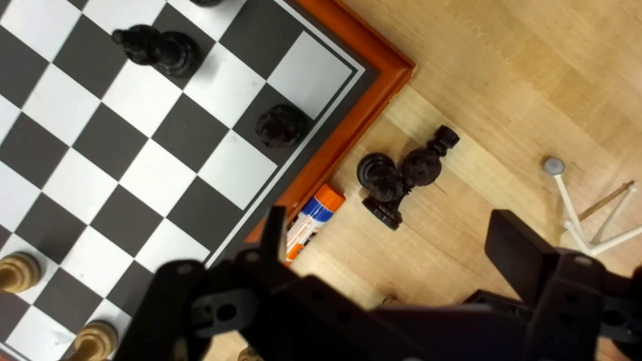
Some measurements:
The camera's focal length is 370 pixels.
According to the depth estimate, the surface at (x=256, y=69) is 24 cm from the camera.
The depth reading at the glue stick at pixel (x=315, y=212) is 26 cm.
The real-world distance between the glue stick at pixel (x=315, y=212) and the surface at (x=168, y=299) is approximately 17 cm.
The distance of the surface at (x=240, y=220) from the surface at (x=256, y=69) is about 10 cm.
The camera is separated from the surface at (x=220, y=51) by 24 cm.
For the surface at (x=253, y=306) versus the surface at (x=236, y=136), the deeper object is the surface at (x=236, y=136).
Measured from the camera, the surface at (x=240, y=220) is 26 cm away.
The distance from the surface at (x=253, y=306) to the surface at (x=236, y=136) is 15 cm.
